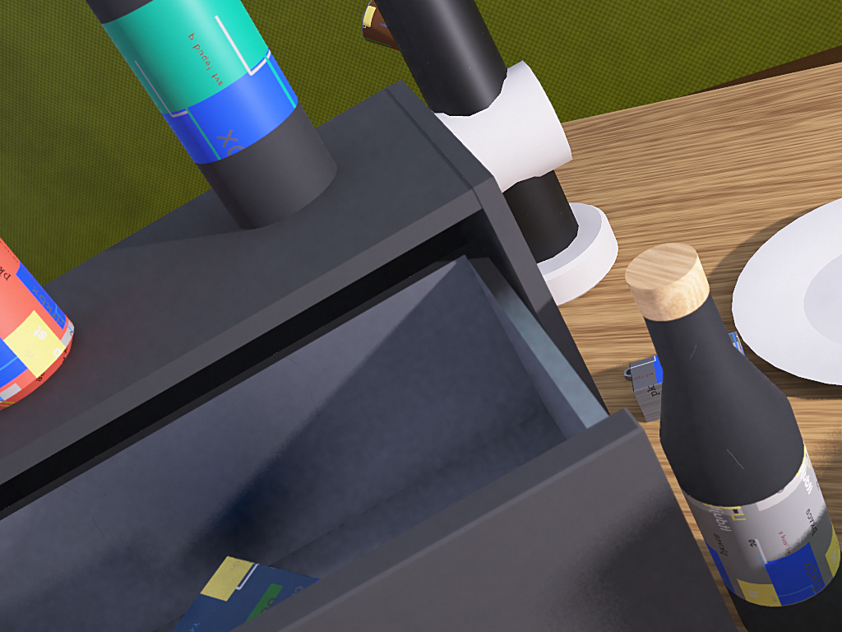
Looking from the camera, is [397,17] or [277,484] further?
[397,17]

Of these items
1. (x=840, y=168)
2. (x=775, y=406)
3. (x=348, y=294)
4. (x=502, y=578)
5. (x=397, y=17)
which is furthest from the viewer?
(x=840, y=168)

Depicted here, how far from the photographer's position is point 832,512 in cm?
52.8

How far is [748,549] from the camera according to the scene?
17.05 inches

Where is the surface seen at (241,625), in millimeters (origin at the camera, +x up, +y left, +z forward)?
(-88, 51, 264)

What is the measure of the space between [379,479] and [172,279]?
14.3 cm

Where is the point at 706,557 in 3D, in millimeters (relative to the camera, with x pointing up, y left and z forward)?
(-140, -166, 543)

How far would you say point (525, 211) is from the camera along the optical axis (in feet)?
2.560

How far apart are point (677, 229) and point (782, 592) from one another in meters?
0.426

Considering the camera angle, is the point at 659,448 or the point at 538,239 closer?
the point at 659,448

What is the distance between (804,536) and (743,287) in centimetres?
29.1

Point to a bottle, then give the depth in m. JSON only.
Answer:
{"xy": [737, 455], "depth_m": 0.401}

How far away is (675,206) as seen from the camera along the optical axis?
84.6 centimetres

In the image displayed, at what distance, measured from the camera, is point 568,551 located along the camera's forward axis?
0.874 feet

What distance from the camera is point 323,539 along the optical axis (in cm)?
47.1

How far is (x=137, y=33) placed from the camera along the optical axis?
408 millimetres

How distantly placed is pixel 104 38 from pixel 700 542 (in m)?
3.285

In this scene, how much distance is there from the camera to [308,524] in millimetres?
469
